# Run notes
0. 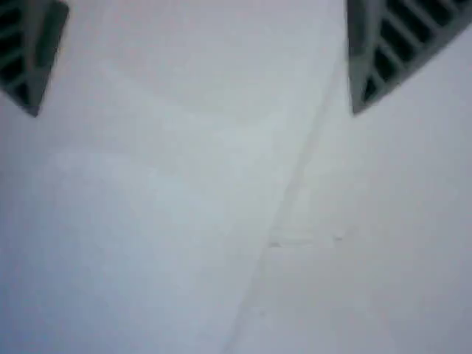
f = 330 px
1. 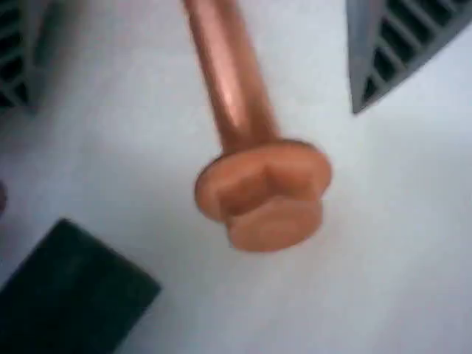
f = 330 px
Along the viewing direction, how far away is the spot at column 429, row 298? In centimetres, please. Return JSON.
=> {"answer_cm": 16.7}
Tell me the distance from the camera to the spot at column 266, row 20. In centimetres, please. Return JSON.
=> {"answer_cm": 12.2}
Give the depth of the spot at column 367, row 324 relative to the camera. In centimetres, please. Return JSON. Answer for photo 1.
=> {"answer_cm": 17.0}
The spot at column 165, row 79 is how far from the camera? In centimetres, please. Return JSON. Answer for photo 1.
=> {"answer_cm": 12.7}
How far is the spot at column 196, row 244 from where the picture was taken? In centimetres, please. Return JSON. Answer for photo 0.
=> {"answer_cm": 19.0}
